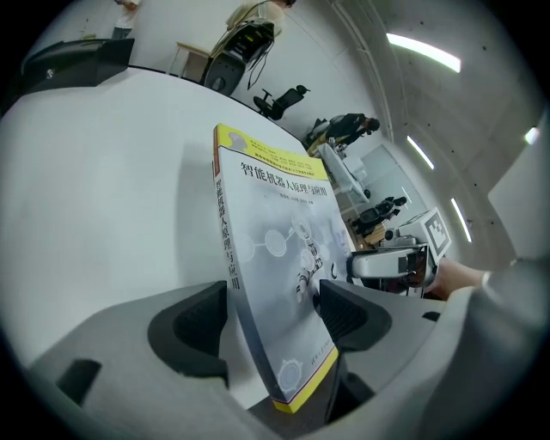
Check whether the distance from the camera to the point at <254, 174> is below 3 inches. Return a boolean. False
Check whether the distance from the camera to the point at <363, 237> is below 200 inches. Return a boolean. True
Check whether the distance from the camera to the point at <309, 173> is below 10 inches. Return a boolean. True
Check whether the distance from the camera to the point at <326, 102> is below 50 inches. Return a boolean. False
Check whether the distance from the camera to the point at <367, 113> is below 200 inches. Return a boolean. True
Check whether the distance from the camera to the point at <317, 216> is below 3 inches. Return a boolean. False
